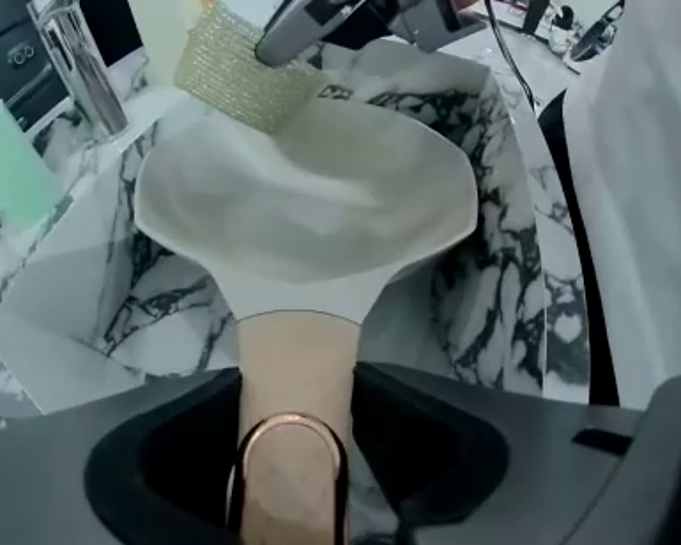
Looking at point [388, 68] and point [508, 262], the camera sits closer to point [508, 262].
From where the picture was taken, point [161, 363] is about 23 centimeters away.
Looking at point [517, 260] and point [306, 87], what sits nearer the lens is point [517, 260].
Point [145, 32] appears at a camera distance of 18 centimeters.
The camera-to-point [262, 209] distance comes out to 31 centimeters.
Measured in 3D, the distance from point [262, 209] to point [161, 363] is 21 centimeters.
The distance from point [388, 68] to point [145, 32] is 29 centimeters.
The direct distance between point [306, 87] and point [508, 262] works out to 21 centimeters.
